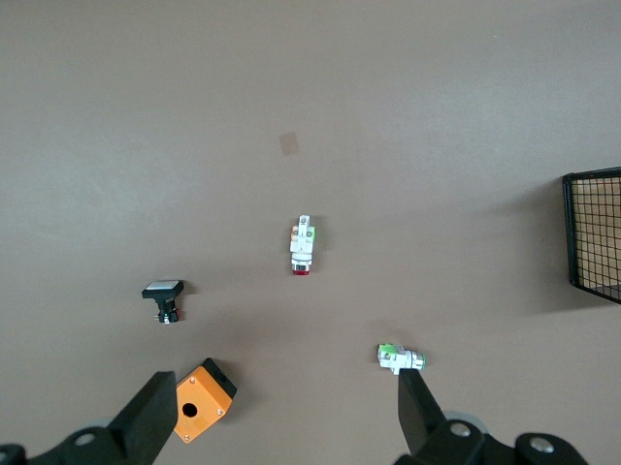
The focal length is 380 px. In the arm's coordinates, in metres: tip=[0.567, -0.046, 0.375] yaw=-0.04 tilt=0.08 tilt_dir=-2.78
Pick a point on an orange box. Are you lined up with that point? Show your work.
Orange box: at (202, 400)
Going straight down, the gripper lands at: (327, 247)
Gap right in the picture ≈ -0.171 m
Gap up in the picture ≈ -0.201 m
Picture right, in the arm's axes = (cos(yaw), sin(yaw)) = (cos(-0.04), sin(-0.04)) = (0.999, -0.040)
Picture up, in the arm's axes = (-sin(yaw), cos(yaw)) = (0.040, 0.999)
Move = gap right × picture right + gap up × picture up = -0.171 × (0.999, -0.040) + (-0.201) × (0.040, 0.999) = (-0.179, -0.194) m
Goal = tip + move = (0.567, -0.046) + (-0.179, -0.194) = (0.388, -0.240) m
Distance to move = √((-0.179)² + (-0.194)²) = 0.264 m
Lined up (within 0.02 m)? 0.264 ≥ 0.02, so no
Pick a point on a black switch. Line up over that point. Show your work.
Black switch: at (163, 294)
Going straight down, the gripper lands at: (327, 247)
Gap right in the picture ≈ -0.233 m
Gap up in the picture ≈ -0.060 m
Picture right, in the arm's axes = (cos(yaw), sin(yaw)) = (cos(-0.04), sin(-0.04)) = (0.999, -0.040)
Picture up, in the arm's axes = (-sin(yaw), cos(yaw)) = (0.040, 0.999)
Move = gap right × picture right + gap up × picture up = -0.233 × (0.999, -0.040) + (-0.060) × (0.040, 0.999) = (-0.235, -0.051) m
Goal = tip + move = (0.567, -0.046) + (-0.235, -0.051) = (0.332, -0.097) m
Distance to move = √((-0.235)² + (-0.051)²) = 0.240 m
Already lined up (within 0.02 m)? 0.240 ≥ 0.02, so no
